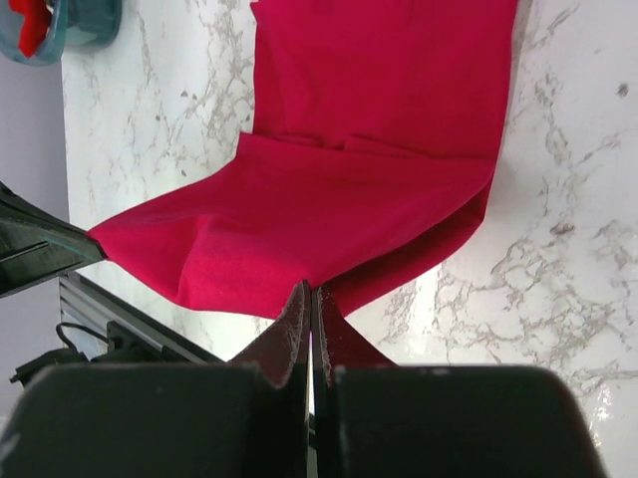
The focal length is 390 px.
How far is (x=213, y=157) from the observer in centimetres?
43.5

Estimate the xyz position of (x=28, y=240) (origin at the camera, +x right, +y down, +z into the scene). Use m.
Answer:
(-0.194, 0.000, 0.259)

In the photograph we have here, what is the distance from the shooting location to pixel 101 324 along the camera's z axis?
0.672 m

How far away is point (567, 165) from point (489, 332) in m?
0.122

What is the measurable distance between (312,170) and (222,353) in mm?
269

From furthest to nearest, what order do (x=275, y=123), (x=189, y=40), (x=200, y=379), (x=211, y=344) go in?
(x=211, y=344)
(x=189, y=40)
(x=275, y=123)
(x=200, y=379)

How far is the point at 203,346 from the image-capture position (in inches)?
19.55

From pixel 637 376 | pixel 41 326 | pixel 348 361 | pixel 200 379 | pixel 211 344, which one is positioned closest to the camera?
pixel 200 379

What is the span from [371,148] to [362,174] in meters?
0.021

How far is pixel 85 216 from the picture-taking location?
66.1 centimetres

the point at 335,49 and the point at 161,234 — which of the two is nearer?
the point at 161,234

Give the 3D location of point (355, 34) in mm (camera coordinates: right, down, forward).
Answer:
(29, -158, 297)

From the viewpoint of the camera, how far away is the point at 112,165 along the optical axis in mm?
580

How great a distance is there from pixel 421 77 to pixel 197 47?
274 mm

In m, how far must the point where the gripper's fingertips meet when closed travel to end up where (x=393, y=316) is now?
0.190

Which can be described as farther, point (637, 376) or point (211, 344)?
point (211, 344)

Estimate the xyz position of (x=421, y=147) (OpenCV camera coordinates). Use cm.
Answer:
(7.5, -6.7, 28.1)

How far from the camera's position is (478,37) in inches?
9.73

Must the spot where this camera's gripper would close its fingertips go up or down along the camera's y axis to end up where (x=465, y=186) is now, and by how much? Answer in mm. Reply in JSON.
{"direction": "up", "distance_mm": 55}

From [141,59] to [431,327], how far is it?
18.81 inches

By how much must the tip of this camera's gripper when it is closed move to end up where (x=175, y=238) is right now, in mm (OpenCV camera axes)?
(-86, -22, 93)

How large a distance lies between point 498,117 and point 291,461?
0.827 feet

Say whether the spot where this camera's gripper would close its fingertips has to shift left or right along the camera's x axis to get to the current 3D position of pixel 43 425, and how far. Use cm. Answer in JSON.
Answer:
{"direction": "left", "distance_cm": 2.0}

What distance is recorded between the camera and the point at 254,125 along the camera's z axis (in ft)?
1.208

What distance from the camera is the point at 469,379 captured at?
3.3 centimetres

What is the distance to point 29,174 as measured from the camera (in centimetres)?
67.9

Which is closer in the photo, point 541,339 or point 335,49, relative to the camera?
point 541,339
